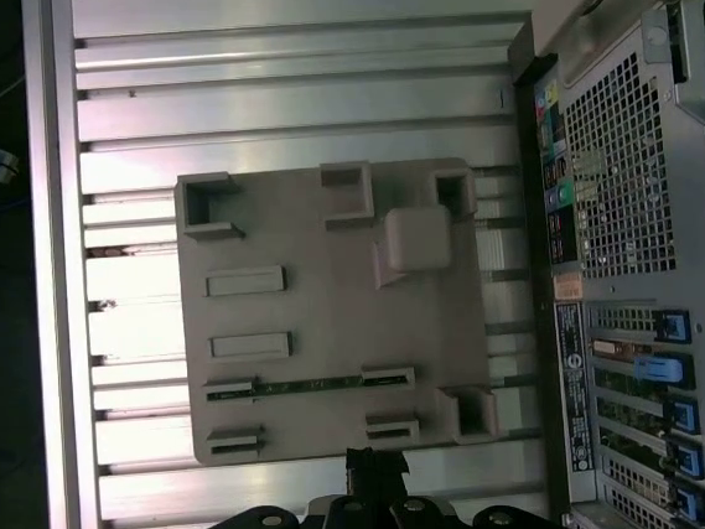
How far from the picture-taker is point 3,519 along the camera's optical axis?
109.4 centimetres

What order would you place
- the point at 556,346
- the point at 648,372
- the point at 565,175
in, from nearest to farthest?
1. the point at 648,372
2. the point at 565,175
3. the point at 556,346

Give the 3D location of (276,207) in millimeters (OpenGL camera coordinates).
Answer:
(-55, 41, -356)

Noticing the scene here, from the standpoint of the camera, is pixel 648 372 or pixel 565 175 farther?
pixel 565 175

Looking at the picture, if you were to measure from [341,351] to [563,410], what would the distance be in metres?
0.163

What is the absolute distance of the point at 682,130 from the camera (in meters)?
0.219

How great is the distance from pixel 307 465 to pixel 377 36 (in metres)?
0.324

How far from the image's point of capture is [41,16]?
0.365 metres

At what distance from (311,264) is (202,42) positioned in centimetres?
18.8

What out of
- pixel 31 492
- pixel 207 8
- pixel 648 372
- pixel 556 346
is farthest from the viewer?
pixel 31 492

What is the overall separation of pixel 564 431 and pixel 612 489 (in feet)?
0.150

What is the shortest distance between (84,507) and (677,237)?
15.97 inches

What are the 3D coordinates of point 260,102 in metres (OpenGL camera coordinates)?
(-0.069, 0.121, -0.371)

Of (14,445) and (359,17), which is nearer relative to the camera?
(359,17)

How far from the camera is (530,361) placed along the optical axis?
36.3 centimetres

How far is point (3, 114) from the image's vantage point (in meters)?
1.167

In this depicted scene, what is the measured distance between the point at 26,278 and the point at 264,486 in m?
1.059

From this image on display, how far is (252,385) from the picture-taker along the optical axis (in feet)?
1.078

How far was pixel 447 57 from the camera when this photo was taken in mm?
379

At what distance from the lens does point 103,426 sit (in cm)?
34.7

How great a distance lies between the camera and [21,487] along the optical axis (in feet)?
3.604

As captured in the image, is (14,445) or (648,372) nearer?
(648,372)

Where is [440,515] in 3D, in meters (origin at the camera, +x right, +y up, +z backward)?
(0.020, -0.059, -0.112)
